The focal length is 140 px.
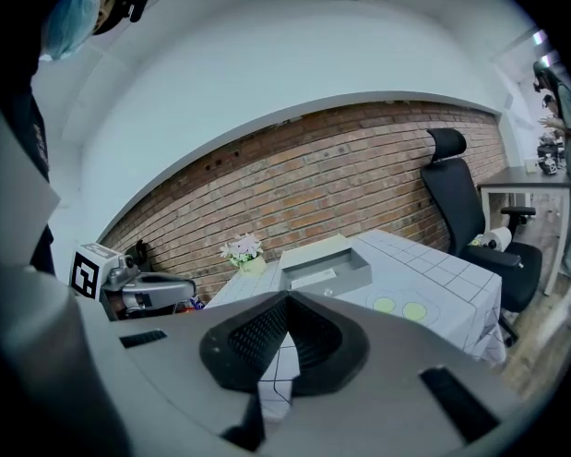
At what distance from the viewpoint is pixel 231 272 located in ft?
2.679

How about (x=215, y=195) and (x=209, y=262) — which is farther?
(x=209, y=262)

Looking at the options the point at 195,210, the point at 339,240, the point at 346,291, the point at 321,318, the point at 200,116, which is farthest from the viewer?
the point at 195,210

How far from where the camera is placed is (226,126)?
53.8 centimetres

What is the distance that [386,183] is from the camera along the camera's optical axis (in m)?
0.643

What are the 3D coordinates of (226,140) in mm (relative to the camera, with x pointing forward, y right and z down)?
(619, -308, -455)

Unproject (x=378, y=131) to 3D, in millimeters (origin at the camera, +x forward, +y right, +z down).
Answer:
(598, 525, -542)

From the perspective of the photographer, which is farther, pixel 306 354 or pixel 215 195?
pixel 215 195

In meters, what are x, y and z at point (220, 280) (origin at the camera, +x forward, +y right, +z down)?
(0.836, -0.429, 0.340)

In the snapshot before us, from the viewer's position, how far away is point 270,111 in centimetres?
51.3

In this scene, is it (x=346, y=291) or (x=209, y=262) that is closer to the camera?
(x=346, y=291)

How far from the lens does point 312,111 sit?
573 millimetres

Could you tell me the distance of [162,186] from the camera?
30.67 inches

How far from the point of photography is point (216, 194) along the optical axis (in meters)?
0.748

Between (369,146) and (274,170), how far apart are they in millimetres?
538

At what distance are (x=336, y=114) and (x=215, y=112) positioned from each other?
0.635 m

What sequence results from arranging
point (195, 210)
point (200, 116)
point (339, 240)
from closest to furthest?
point (339, 240) < point (200, 116) < point (195, 210)

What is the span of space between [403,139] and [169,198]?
1.548 meters

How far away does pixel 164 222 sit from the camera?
0.821m

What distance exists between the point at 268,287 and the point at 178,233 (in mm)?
772

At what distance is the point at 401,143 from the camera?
23.27 inches

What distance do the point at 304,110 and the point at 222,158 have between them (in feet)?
1.685

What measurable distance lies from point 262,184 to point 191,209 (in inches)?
19.37
